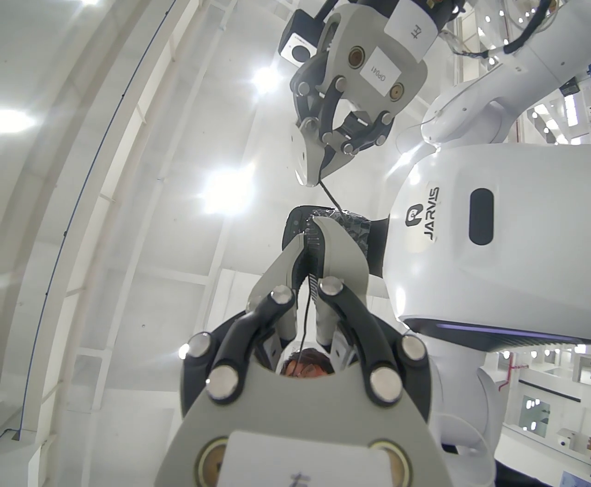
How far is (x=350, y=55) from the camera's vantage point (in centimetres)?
13.4

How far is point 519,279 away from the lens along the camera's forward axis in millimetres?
224

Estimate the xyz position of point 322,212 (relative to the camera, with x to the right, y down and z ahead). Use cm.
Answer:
(4.6, -4.8, 52.4)

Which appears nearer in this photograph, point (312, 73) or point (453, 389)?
point (312, 73)

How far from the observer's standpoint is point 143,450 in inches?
166.89

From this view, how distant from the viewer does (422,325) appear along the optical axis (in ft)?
1.01

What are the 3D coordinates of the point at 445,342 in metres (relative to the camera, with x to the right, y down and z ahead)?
(0.199, 0.156, 0.305)

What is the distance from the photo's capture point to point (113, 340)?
4894 millimetres

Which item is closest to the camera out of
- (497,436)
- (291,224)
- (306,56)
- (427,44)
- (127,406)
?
(427,44)

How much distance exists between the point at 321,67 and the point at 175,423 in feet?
24.05

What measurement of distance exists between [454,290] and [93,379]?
7.44m

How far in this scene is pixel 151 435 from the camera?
447.2 cm

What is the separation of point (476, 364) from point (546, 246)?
18.6cm

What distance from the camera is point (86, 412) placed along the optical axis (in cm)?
409.6

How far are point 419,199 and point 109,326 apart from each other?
23.255ft

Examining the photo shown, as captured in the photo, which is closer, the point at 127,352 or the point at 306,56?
the point at 306,56

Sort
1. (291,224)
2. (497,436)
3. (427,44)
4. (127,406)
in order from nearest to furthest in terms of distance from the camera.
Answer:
(427,44), (497,436), (291,224), (127,406)

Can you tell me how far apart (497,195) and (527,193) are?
2.9 cm

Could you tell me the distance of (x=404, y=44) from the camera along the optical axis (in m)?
0.13

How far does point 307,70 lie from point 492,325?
1.037 ft

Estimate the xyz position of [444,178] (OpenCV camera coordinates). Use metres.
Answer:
(0.186, -0.072, 0.291)

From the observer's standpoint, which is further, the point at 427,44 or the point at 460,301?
the point at 460,301

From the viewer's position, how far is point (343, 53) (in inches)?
5.21
